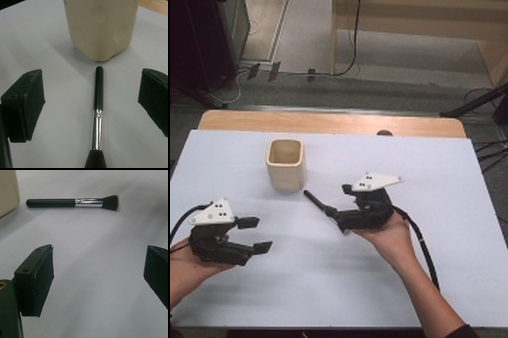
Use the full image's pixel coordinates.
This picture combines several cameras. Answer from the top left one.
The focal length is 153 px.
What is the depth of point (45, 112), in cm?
19.7
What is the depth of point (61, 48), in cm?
27.5
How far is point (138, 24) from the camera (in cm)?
29.8
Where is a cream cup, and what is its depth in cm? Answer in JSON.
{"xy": [101, 24], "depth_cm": 18.5}
